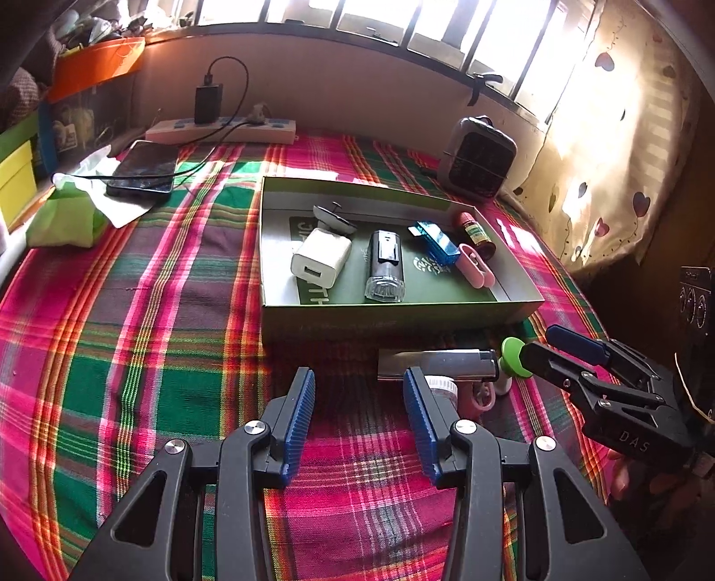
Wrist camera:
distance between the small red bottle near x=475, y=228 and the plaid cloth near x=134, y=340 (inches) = 13
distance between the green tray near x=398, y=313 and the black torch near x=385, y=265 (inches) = 2
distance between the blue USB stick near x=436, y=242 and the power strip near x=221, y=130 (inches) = 14
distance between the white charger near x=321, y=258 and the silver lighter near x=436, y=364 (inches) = 4
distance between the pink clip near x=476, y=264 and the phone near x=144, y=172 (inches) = 14
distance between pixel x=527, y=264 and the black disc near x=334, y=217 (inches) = 11
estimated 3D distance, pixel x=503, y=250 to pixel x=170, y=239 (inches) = 13
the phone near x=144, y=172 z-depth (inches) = 8
